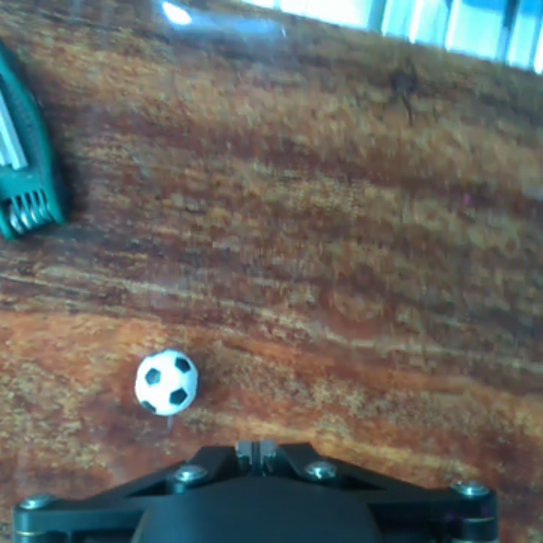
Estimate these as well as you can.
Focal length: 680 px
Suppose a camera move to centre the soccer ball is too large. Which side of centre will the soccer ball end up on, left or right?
right

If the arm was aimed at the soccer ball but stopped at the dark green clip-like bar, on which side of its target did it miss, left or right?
left

